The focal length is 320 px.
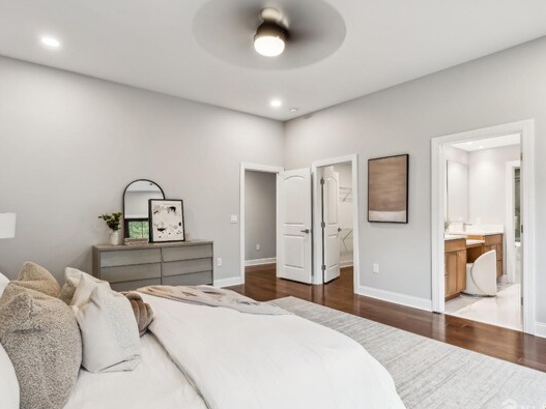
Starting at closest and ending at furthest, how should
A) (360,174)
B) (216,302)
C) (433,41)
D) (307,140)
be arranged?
(216,302), (433,41), (360,174), (307,140)

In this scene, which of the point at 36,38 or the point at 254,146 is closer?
the point at 36,38

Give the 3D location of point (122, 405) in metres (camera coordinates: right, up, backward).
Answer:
(-0.53, -0.71, -1.13)

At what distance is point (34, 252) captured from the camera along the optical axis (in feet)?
12.2

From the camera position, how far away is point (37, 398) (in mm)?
1085

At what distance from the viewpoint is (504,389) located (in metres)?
2.13

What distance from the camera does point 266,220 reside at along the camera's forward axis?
780cm

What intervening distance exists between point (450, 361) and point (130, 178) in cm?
417

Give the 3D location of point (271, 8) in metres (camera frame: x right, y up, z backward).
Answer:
(-0.01, 1.58, -2.62)

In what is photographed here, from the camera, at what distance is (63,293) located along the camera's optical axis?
183 centimetres

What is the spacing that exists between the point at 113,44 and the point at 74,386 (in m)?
3.23

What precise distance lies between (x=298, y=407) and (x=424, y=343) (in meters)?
2.14

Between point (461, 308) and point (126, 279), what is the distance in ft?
13.6

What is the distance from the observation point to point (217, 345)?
1.51 meters

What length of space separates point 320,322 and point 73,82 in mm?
4093

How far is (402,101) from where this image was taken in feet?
13.9

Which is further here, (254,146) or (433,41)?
(254,146)

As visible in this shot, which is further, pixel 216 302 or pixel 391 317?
pixel 391 317

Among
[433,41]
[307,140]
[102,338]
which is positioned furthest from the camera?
[307,140]

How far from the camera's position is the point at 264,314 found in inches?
82.2

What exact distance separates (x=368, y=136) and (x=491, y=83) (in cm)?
159

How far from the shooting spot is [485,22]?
285 cm

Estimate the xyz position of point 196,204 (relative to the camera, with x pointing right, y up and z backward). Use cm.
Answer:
(-117, 0, -497)
